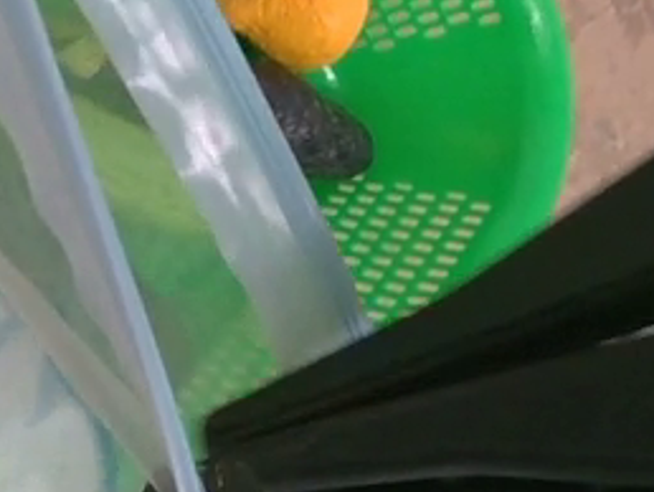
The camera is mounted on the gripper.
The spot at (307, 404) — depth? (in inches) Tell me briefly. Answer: The z-distance from the camera to the spot at (307, 404) is 4.5 in.
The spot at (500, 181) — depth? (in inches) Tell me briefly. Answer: The z-distance from the camera to the spot at (500, 181) is 15.8 in.
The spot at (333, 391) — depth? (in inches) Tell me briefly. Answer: The z-distance from the camera to the spot at (333, 391) is 4.5 in.
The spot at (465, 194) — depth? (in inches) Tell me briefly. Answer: The z-distance from the camera to the spot at (465, 194) is 16.0 in.
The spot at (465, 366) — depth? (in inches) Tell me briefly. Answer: The z-distance from the camera to the spot at (465, 366) is 4.4 in.
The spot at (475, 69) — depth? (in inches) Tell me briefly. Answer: The z-distance from the camera to the spot at (475, 69) is 16.3 in.
